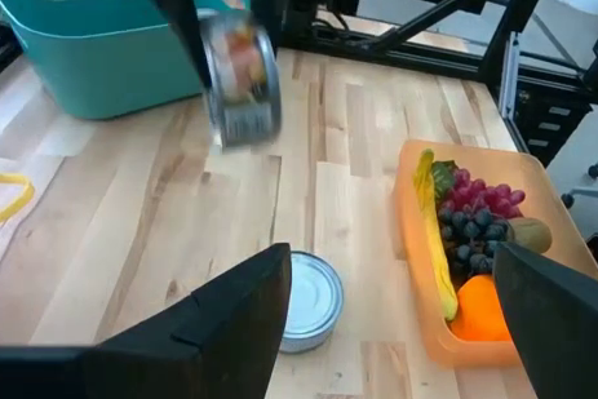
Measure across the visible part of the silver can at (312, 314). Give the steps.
Physical span ≈ 8.1 cm
Edges: (309, 349), (319, 257)
Apparent span = sqrt((319 - 309)^2 + (349 - 257)^2) = 93 px
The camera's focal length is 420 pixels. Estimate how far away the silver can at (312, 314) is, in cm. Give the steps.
Distance from the camera = focal length * physical span / apparent span = 420 * 8.1 / 93 = 36.6 cm
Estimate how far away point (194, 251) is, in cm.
40.9
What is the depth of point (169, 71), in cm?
50.8
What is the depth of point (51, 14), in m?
0.52
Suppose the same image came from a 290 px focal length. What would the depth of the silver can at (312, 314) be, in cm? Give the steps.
Distance from the camera = focal length * physical span / apparent span = 290 * 8.1 / 93 = 25.3 cm
